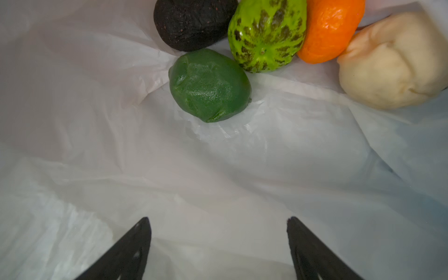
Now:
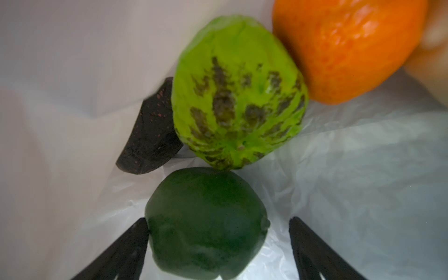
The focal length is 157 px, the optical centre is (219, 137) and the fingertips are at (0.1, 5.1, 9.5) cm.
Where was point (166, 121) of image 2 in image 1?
[217, 16]
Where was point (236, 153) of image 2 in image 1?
[257, 55]
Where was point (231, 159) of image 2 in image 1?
[252, 57]
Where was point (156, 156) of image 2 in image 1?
[196, 37]
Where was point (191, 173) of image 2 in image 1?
[222, 54]
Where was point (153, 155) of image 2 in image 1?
[196, 33]
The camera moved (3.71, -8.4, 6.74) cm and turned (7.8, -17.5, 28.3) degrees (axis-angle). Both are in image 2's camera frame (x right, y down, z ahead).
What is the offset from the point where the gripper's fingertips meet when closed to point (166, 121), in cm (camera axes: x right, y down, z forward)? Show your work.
In image 1: (217, 16)
Lens distortion: small, but non-square pixels can throw off triangulation
Depth ≈ 11.6 cm
Right of the camera = (x − centre x) × depth ÷ focal length = (166 − 219) × 11.6 ÷ 157 = -3.9 cm
Down from the camera = (y − centre y) × depth ÷ focal length = (121 − 137) × 11.6 ÷ 157 = -1.2 cm
From the fingertips = (right, down, depth) − fingertips = (-3.9, -1.2, 11.6) − (0.1, 5.1, 9.5) = (-4.0, -6.3, 2.1) cm
Would the fingertips close on that exact spot? no
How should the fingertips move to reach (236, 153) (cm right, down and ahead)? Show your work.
In image 1: (257, 55)
Lens distortion: small, but non-square pixels can throw off triangulation
Depth ≈ 7.8 cm
Right of the camera = (x − centre x) × depth ÷ focal length = (236 − 219) × 7.8 ÷ 157 = 0.8 cm
Down from the camera = (y − centre y) × depth ÷ focal length = (153 − 137) × 7.8 ÷ 157 = 0.8 cm
From the fingertips = (right, down, depth) − fingertips = (0.8, 0.8, 7.8) − (0.1, 5.1, 9.5) = (0.7, -4.3, -1.7) cm
Would the fingertips close on that exact spot? no
